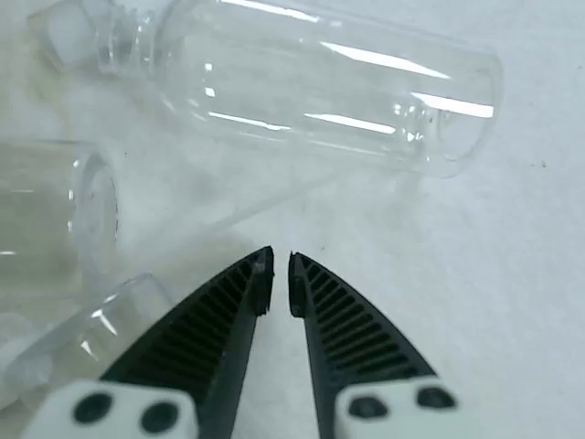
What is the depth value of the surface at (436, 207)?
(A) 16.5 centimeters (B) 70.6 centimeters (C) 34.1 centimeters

(A)

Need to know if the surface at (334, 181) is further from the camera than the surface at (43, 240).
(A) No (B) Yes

(B)

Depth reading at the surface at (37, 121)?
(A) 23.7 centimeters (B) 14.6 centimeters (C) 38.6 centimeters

(B)

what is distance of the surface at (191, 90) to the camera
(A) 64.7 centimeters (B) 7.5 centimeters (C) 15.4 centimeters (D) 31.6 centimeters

(C)

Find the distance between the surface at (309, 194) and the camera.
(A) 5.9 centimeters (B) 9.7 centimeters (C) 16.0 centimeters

(C)

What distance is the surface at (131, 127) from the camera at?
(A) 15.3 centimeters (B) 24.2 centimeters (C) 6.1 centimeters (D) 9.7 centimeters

(A)

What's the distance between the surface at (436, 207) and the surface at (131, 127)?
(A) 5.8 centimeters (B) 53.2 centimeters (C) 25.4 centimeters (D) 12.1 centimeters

(D)

